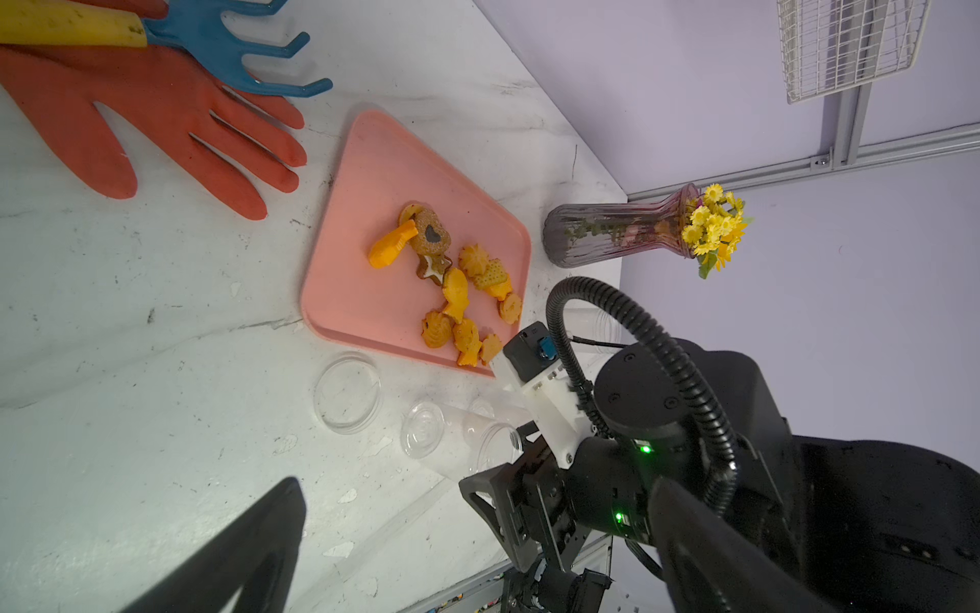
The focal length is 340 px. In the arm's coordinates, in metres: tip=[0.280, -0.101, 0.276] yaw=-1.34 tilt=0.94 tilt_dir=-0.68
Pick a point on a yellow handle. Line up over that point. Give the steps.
Yellow handle: at (77, 27)
Going straight down, the gripper lands at: (239, 384)
Offset right in the picture ≈ -0.088 m
Offset up in the picture ≈ 0.203 m
Picture right, in the arm's axes = (cos(yaw), sin(yaw)) = (cos(-1.34), sin(-1.34)) = (0.229, -0.973)
Picture up, in the arm's axes = (-sin(yaw), cos(yaw)) = (0.973, 0.229)
Move = offset right × picture right + offset up × picture up = -0.088 × (0.229, -0.973) + 0.203 × (0.973, 0.229) = (0.177, 0.132) m
Target = tip + move = (0.280, -0.101) + (0.177, 0.132) = (0.457, 0.031) m
Distance to move = √(0.177² + 0.132²) = 0.221 m
Already lined up (within 0.02 m)? 0.221 ≥ 0.02, so no
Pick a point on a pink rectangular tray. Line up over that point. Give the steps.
Pink rectangular tray: at (371, 174)
Going straight down, the gripper lands at: (239, 384)
Offset right in the picture ≈ 0.106 m
Offset up in the picture ≈ 0.185 m
Picture right, in the arm's axes = (cos(yaw), sin(yaw)) = (cos(-1.34), sin(-1.34)) = (0.229, -0.973)
Picture up, in the arm's axes = (-sin(yaw), cos(yaw)) = (0.973, 0.229)
Move = offset right × picture right + offset up × picture up = 0.106 × (0.229, -0.973) + 0.185 × (0.973, 0.229) = (0.204, -0.061) m
Target = tip + move = (0.280, -0.101) + (0.204, -0.061) = (0.484, -0.162) m
Distance to move = √(0.204² + (-0.061)²) = 0.213 m
Already lined up (within 0.02 m)? 0.213 ≥ 0.02, so no
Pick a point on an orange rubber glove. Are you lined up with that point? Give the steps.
Orange rubber glove: at (158, 116)
Going straight down, the gripper lands at: (239, 384)
Offset right in the picture ≈ -0.052 m
Offset up in the picture ≈ 0.171 m
Picture right, in the arm's axes = (cos(yaw), sin(yaw)) = (cos(-1.34), sin(-1.34)) = (0.229, -0.973)
Picture up, in the arm's axes = (-sin(yaw), cos(yaw)) = (0.973, 0.229)
Move = offset right × picture right + offset up × picture up = -0.052 × (0.229, -0.973) + 0.171 × (0.973, 0.229) = (0.154, 0.090) m
Target = tip + move = (0.280, -0.101) + (0.154, 0.090) = (0.434, -0.011) m
Distance to move = √(0.154² + 0.090²) = 0.178 m
Lined up (within 0.02 m)? 0.178 ≥ 0.02, so no
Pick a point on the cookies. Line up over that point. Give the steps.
Cookies: at (457, 286)
Going straight down, the gripper lands at: (239, 384)
Offset right in the picture ≈ 0.212 m
Offset up in the picture ≈ 0.085 m
Picture right, in the arm's axes = (cos(yaw), sin(yaw)) = (cos(-1.34), sin(-1.34)) = (0.229, -0.973)
Picture up, in the arm's axes = (-sin(yaw), cos(yaw)) = (0.973, 0.229)
Move = offset right × picture right + offset up × picture up = 0.212 × (0.229, -0.973) + 0.085 × (0.973, 0.229) = (0.131, -0.187) m
Target = tip + move = (0.280, -0.101) + (0.131, -0.187) = (0.411, -0.288) m
Distance to move = √(0.131² + (-0.187)²) = 0.228 m
Already lined up (within 0.02 m)? 0.228 ≥ 0.02, so no
